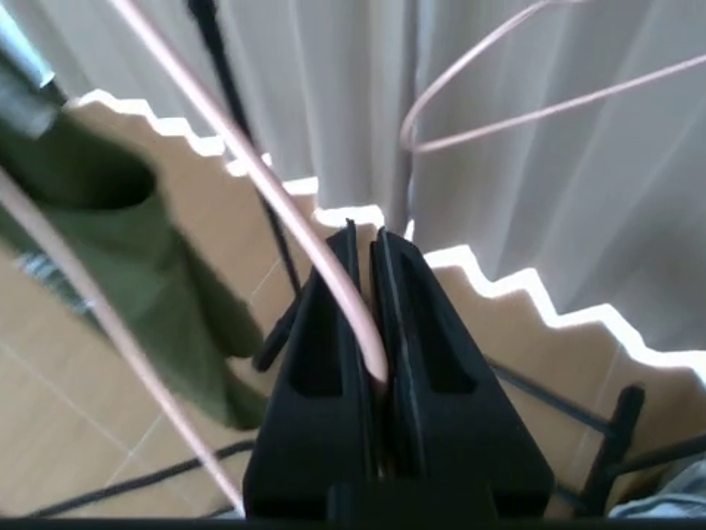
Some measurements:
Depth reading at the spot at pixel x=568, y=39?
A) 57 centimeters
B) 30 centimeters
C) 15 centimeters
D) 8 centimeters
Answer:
A
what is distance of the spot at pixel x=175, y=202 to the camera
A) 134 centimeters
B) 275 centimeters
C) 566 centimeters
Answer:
A
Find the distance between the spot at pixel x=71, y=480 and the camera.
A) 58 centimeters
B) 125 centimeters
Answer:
B
